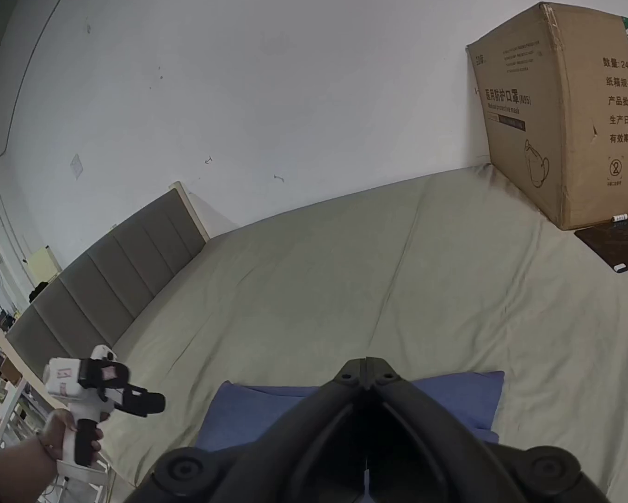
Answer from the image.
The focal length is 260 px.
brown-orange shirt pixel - no brown-orange shirt in view
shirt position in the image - [458, 397]
